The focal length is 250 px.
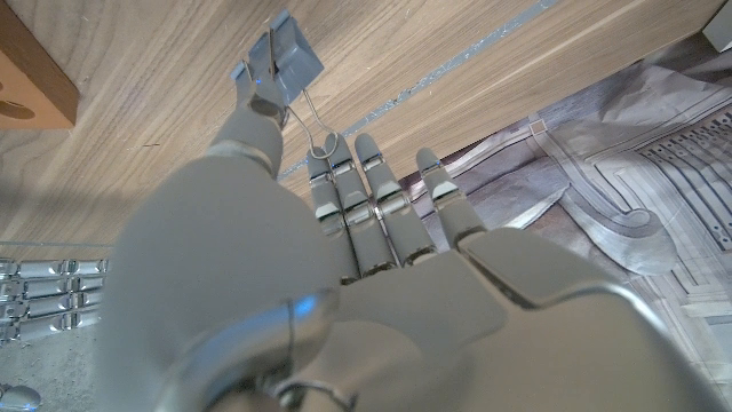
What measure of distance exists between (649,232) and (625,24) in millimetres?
296

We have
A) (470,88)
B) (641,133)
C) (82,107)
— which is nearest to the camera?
(82,107)

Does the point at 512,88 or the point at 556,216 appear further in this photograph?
the point at 556,216

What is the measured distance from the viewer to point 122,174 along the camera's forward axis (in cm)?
35.1

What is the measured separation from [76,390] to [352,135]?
0.823 metres

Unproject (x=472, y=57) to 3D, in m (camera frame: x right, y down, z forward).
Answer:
(0.145, -0.184, 0.328)

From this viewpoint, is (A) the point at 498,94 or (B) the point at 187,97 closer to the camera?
(B) the point at 187,97

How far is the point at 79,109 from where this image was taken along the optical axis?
25.2 cm

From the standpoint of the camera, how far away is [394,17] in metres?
0.253

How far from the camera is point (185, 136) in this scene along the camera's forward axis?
0.321m

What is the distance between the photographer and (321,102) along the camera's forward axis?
1.080ft

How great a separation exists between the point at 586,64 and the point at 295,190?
1.779ft

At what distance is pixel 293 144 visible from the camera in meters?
0.394

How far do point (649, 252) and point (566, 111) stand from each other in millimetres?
266

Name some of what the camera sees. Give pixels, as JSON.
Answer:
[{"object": "paper clamp", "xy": [281, 63]}]

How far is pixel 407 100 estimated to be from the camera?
369mm

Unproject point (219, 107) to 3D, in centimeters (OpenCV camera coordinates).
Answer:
(-16.3, -11.2, 29.4)

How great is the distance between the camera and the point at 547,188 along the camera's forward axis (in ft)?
1.618
